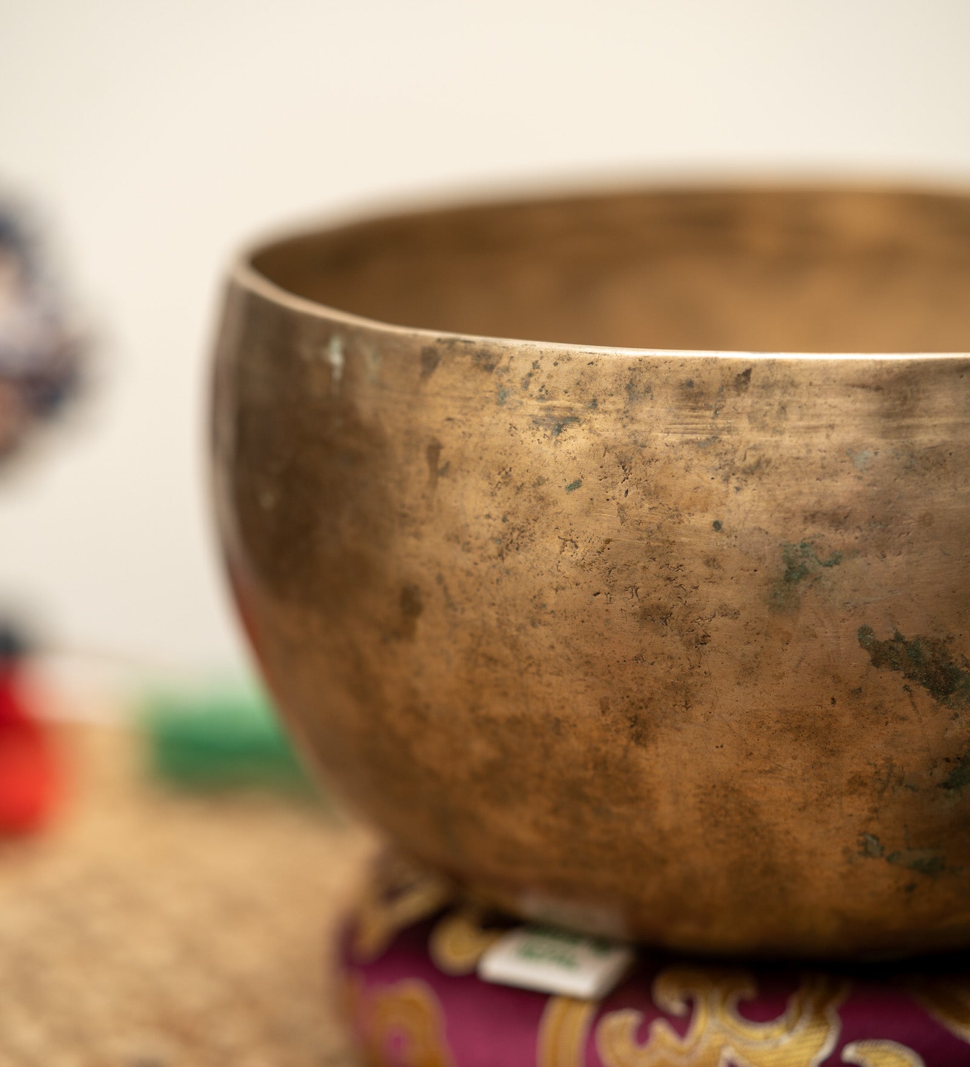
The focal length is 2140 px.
[INFO] nearer of the blurred green object near (221, 741) and the white label near (555, 963): The white label.
[INFO] nearer of point (177, 22) and point (780, 662): Point (780, 662).
[INFO] point (434, 738) observed depth: 30.3 cm.
